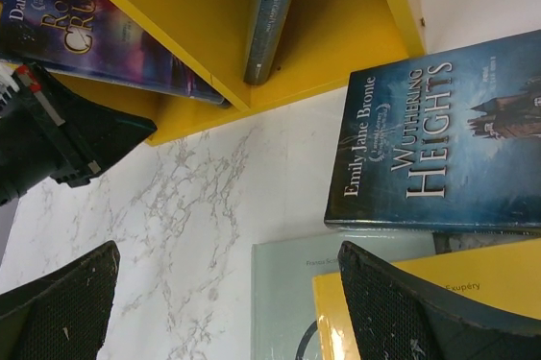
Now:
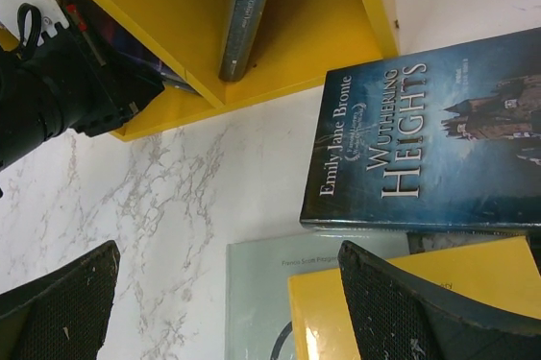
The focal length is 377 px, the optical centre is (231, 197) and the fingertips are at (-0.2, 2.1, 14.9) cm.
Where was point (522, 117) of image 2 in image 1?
out of view
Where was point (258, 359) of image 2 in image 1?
[283, 357]
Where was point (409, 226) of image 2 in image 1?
[435, 226]
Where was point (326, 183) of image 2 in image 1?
[350, 184]
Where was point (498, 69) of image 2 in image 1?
[527, 66]
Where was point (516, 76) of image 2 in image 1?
out of view
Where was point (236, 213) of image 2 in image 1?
[262, 214]
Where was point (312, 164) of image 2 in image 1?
[336, 165]
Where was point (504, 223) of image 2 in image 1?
[534, 223]
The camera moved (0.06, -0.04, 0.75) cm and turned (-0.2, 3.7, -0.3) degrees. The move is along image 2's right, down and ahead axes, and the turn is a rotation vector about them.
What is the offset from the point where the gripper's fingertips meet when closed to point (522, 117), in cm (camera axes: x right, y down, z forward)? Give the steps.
Same point in image 1: out of view, so can't triangulate
Depth ≈ 23.1 cm
Right of the camera ≈ 18.1 cm
Down from the camera ≈ -5.0 cm
From the fingertips = (right, down, depth) − fingertips = (18.1, -5.0, 23.1) − (-0.2, 2.1, 14.9) = (18.3, -7.1, 8.2) cm
Between the fingers? no
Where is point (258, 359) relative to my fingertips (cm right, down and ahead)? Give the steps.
Same point in image 1: (283, 357)
Lens distortion: small
Corrected for the turn = (283, 357) rotated by (0.2, -3.7, 0.3) degrees = (257, 355)
Parallax in y = 355 − 359 = -4 px, too small to triangulate
Depth ≈ 28.8 cm
Right of the camera = (x − centre x) × depth / focal length = (258 − 231) × 28.8 / 377 = 2.1 cm
Down from the camera = (y − centre y) × depth / focal length = (359 − 197) × 28.8 / 377 = 12.4 cm
From the fingertips = (right, down, depth) − fingertips = (2.1, 12.4, 28.8) − (-0.2, 2.1, 14.9) = (2.3, 10.3, 13.9) cm
Between the fingers? no
